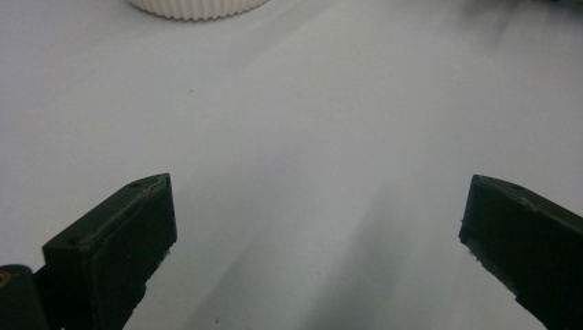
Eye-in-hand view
**Need depth of pixel <213, 50> from the camera.
(A) 8.5 inches
(B) 22.6 inches
(C) 36.9 inches
(D) 13.8 inches**
(A) 8.5 inches

**Pixel <332, 263> from pixel <547, 304>, distance?
(A) 1.6 inches
(B) 3.1 inches
(C) 6.2 inches
(D) 0.8 inches**
(B) 3.1 inches

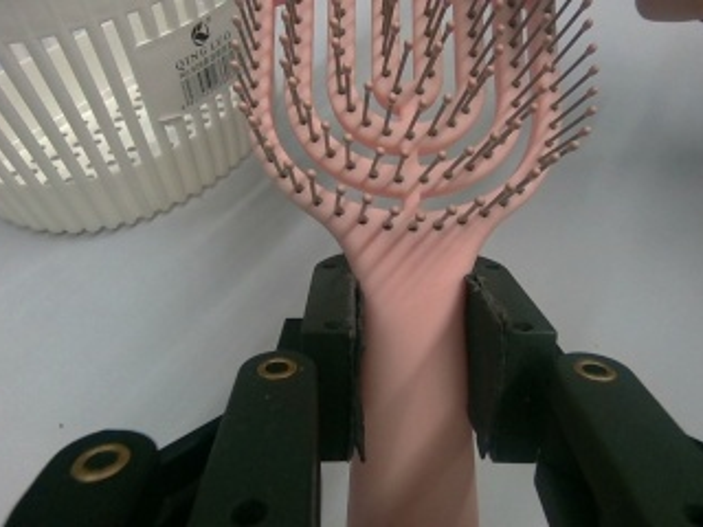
**Need depth of pixel <29, 385> from the camera.
(A) 4.1 inches
(B) 6.4 inches
(C) 9.8 inches**
(B) 6.4 inches

**Pixel <381, 367> from pixel <649, 148>, distance?
(A) 4.5 inches
(B) 1.1 inches
(C) 9.1 inches
(D) 2.3 inches**
(C) 9.1 inches

